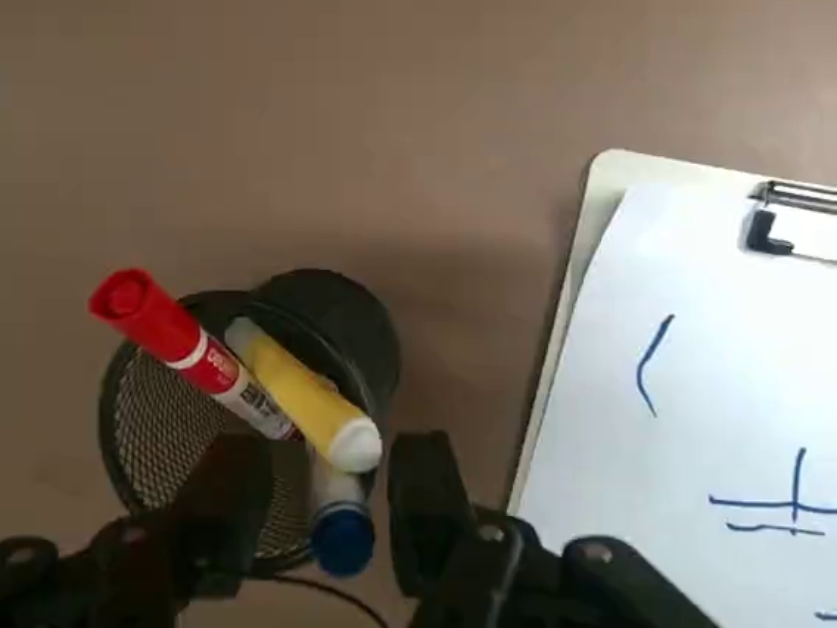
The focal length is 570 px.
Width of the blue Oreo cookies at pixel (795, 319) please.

I can't see the blue Oreo cookies here.

Give a pixel on a blue pen, and its distance along the optical axis in cm.

(341, 532), 12.9 cm

Where in the image do you see a red pen, and how far from the camera (in cm)?

(176, 339), 15.5 cm

